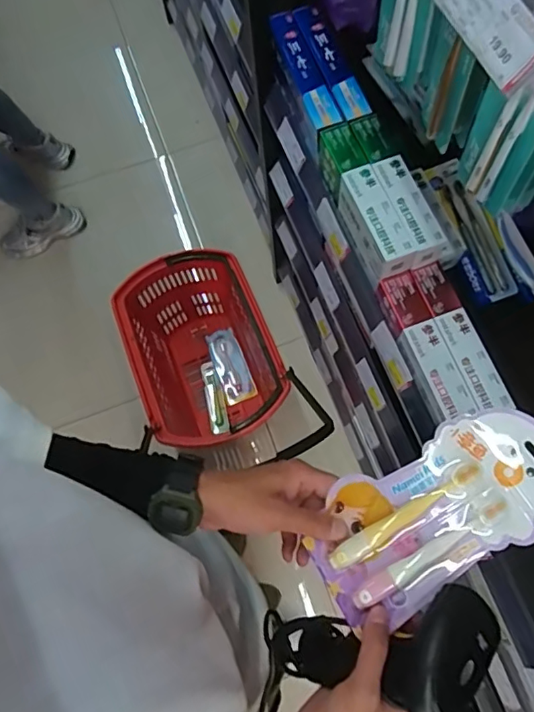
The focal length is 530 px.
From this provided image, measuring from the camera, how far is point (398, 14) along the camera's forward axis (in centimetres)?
54.1

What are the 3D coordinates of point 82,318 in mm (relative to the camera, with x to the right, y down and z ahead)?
(-606, -127, 1781)

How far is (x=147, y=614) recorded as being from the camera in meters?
0.361

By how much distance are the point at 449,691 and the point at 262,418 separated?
0.800 meters

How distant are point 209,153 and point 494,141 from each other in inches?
59.00

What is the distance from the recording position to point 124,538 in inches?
16.02

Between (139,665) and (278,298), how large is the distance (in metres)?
1.418

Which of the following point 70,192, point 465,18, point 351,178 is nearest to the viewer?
point 465,18

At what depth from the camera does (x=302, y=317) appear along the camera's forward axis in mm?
1546

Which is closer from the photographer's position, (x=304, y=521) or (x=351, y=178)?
(x=304, y=521)

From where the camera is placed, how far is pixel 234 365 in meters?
1.504

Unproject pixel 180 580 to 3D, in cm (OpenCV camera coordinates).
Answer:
(-6.6, 17.3, 42.5)

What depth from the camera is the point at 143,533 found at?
0.428 metres

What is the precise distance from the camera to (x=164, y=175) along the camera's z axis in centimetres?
181.6

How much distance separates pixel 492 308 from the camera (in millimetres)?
763

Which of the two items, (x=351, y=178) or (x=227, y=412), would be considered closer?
(x=351, y=178)

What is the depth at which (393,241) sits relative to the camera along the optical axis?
2.237 ft

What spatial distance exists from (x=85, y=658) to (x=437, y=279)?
61.0 centimetres

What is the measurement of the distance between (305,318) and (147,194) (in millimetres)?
724

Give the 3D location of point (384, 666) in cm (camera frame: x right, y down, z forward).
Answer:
(8.6, 22.6, 39.9)

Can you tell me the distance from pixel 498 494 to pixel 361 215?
42.1cm

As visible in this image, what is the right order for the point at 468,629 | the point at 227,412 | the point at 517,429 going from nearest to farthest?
the point at 468,629 < the point at 517,429 < the point at 227,412

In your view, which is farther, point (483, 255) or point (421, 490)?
point (483, 255)
